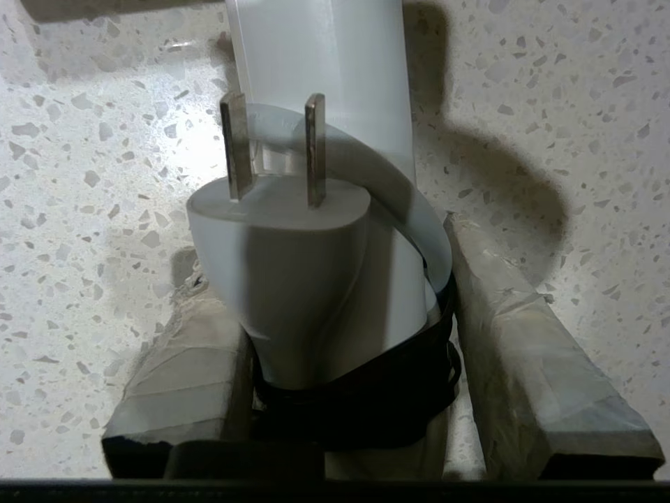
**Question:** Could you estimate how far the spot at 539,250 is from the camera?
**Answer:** 15.2 centimetres.

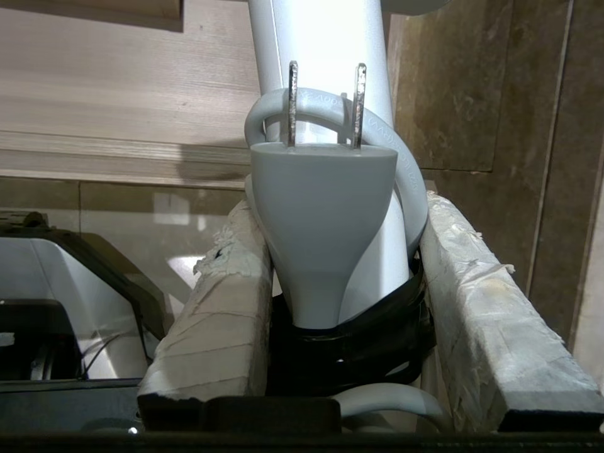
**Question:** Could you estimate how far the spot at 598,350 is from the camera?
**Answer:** 35.8 centimetres.

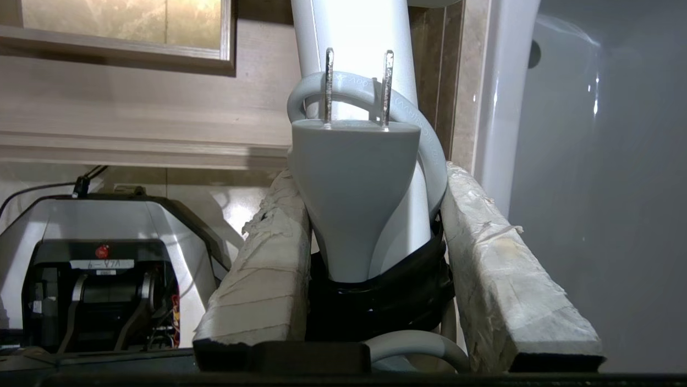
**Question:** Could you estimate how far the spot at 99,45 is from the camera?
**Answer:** 62.6 centimetres.

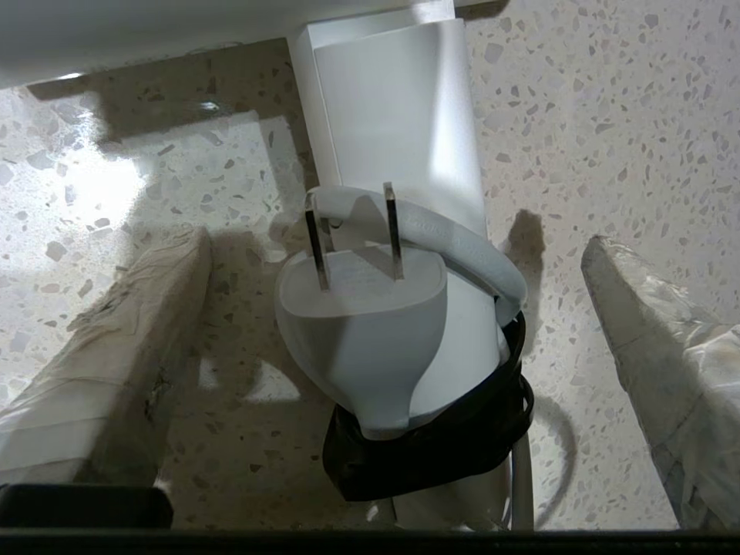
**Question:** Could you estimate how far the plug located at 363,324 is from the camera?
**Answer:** 8.6 centimetres.

